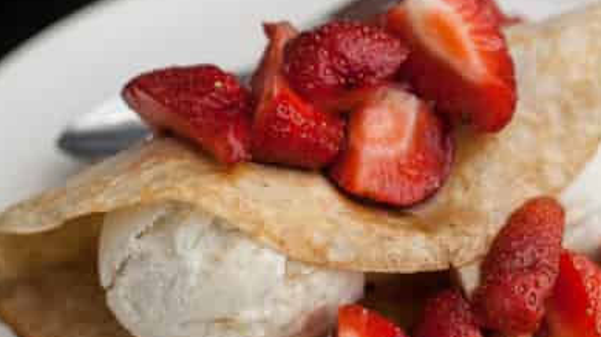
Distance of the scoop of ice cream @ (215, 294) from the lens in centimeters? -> 54.0
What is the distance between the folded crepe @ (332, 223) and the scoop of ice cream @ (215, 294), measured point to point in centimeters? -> 3.1
